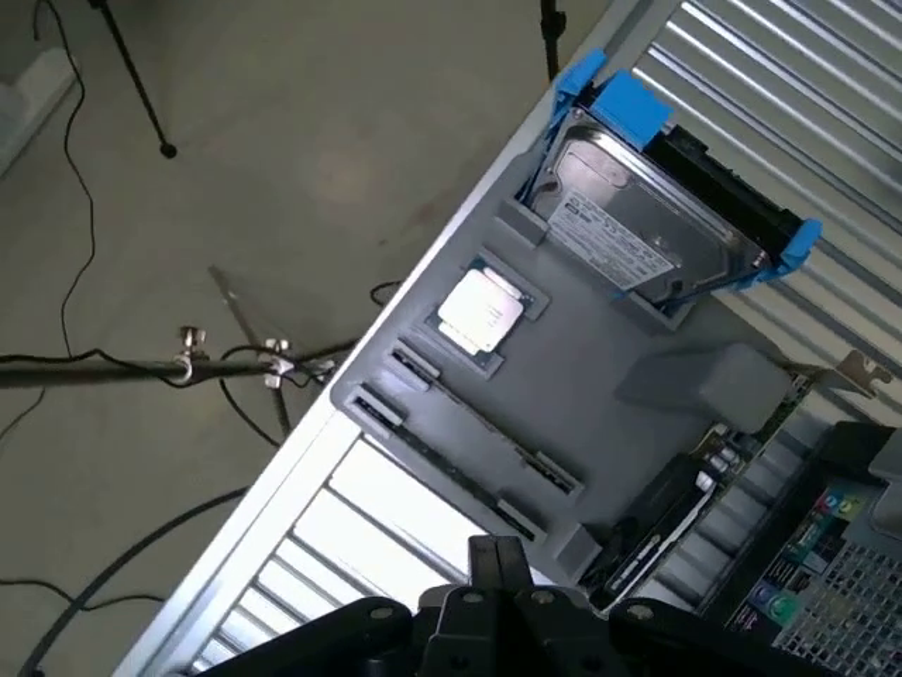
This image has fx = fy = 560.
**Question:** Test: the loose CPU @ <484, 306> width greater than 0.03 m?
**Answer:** Yep

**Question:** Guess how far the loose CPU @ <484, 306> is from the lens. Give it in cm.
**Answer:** 34.3 cm

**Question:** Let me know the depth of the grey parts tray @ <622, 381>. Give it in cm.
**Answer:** 35.4 cm

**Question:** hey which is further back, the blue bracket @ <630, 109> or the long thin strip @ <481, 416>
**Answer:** The long thin strip

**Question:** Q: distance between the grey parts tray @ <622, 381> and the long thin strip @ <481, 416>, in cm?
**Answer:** 9.3 cm

